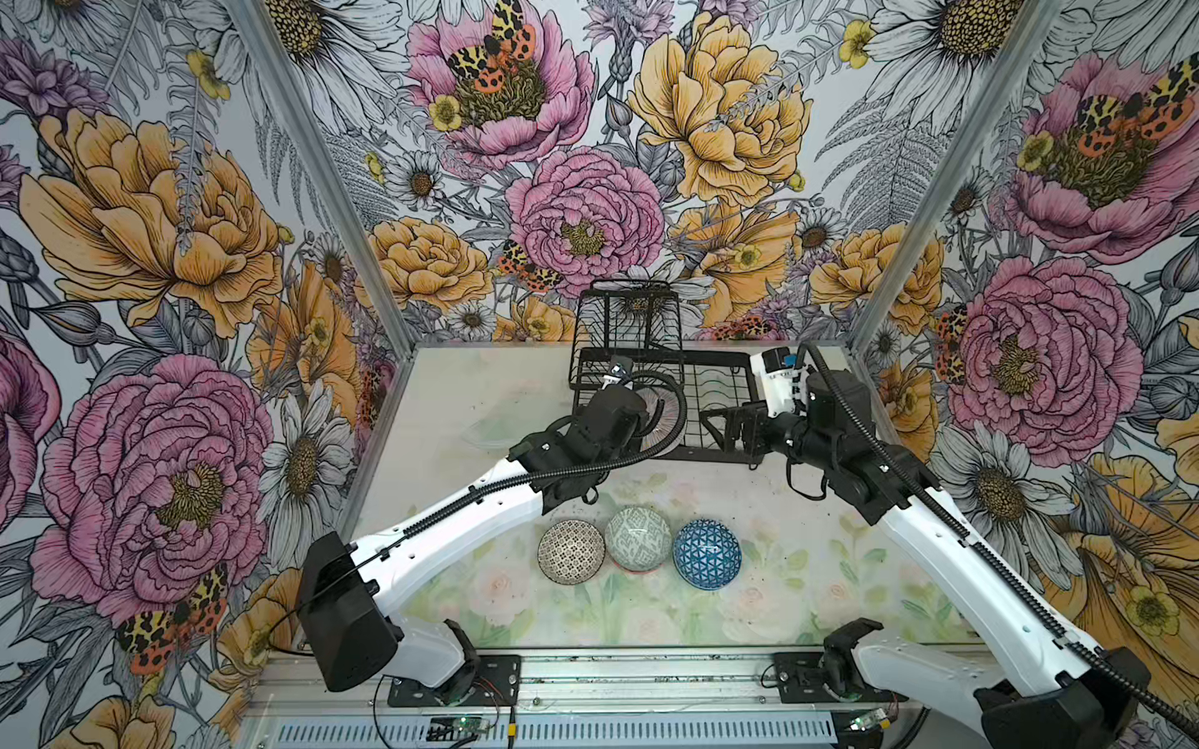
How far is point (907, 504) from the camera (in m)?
0.48
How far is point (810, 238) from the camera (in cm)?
104.9
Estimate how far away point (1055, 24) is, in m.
0.72
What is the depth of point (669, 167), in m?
0.93
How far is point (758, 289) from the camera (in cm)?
115.2
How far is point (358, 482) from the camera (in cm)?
104.2
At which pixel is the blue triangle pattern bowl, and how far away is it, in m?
(707, 555), 0.856 m
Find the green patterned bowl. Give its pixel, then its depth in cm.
(638, 539), 88.0 cm
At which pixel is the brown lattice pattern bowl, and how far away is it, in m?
(571, 552), 0.879 m
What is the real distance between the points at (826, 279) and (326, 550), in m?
1.11
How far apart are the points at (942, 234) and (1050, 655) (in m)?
0.84
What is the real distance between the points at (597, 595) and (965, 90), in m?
1.10
